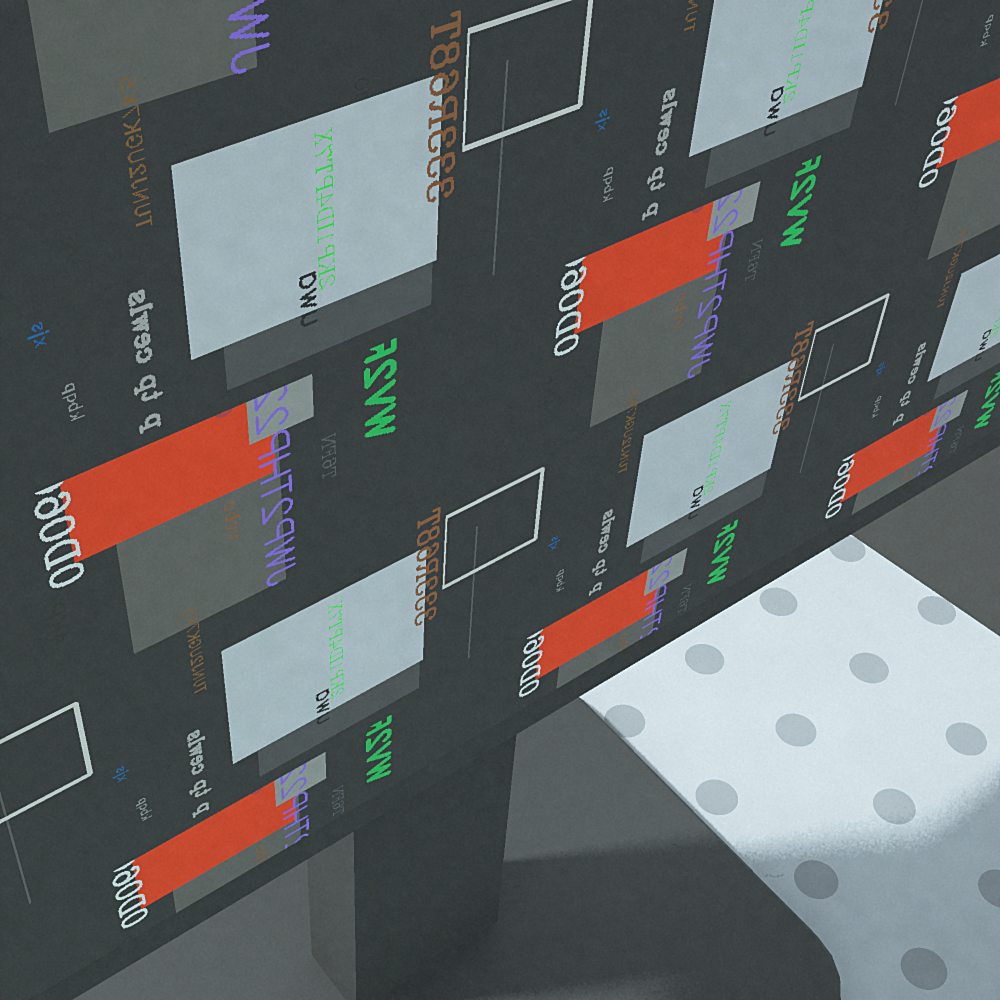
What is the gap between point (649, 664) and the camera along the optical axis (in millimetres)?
612

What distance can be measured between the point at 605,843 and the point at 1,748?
0.933 ft

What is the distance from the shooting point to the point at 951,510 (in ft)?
5.380

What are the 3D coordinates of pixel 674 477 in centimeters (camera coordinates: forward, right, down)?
(39.8, 4.3, -0.6)

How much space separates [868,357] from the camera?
1.395 feet

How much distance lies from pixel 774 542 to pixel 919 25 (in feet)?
0.523

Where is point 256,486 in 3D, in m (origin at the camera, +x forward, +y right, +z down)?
(0.300, -0.046, -0.003)

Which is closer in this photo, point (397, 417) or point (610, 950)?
point (397, 417)

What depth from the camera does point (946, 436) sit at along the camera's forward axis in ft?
1.604

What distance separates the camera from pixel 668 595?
43.4 centimetres

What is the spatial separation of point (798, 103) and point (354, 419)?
0.384 ft

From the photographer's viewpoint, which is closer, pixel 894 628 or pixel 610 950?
pixel 610 950

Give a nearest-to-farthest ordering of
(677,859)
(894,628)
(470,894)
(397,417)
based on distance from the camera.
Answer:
(397,417), (470,894), (677,859), (894,628)

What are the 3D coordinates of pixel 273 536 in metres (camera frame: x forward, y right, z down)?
(0.312, -0.044, 0.007)

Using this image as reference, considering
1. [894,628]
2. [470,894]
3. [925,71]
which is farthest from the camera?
[894,628]

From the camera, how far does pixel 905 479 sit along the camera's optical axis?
19.24 inches

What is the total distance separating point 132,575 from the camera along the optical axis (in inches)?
11.52

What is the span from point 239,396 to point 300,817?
137 mm

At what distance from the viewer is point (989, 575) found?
62.08 inches

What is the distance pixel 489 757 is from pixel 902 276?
0.171 m

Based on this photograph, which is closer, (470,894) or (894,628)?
(470,894)

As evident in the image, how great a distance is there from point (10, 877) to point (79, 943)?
3.8cm

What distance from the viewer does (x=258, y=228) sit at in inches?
10.30
